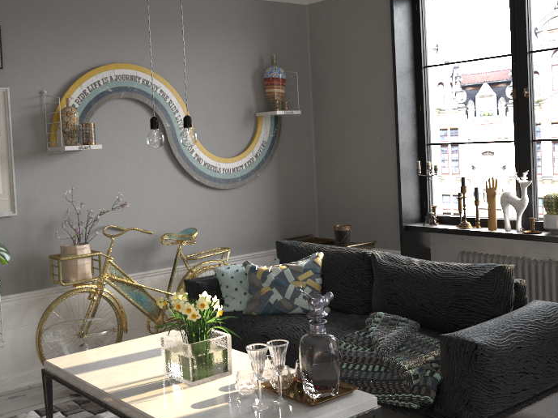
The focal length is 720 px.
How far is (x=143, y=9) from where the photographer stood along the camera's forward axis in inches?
198

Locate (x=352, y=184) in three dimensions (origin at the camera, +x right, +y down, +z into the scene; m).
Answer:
(0.60, -0.20, 5.82)

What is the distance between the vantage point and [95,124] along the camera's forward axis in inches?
190

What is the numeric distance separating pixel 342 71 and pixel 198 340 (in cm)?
333

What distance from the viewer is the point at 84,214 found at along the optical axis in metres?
4.82

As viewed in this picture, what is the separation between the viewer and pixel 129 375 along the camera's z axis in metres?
3.09

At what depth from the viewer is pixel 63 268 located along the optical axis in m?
4.56

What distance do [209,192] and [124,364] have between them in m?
2.37

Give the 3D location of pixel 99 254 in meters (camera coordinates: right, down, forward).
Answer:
(-1.15, 0.29, 4.60)

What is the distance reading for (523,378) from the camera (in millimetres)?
3298

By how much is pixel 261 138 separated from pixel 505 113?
1426 inches

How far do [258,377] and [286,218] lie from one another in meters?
3.39

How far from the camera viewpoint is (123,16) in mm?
4933

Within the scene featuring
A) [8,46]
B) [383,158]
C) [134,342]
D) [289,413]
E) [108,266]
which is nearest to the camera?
[289,413]

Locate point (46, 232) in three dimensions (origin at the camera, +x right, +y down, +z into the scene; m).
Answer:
(-1.51, 0.15, 4.66)

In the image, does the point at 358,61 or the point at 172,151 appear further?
the point at 358,61

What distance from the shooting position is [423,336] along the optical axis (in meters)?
3.65

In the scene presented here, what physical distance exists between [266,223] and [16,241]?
2032 mm

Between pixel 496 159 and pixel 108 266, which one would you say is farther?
pixel 496 159

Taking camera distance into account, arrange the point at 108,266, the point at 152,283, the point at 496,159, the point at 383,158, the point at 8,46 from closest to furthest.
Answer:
1. the point at 8,46
2. the point at 108,266
3. the point at 152,283
4. the point at 383,158
5. the point at 496,159

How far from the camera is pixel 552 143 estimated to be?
123 ft

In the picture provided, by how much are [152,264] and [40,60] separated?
162 centimetres

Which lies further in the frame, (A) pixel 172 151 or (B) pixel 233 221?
(B) pixel 233 221
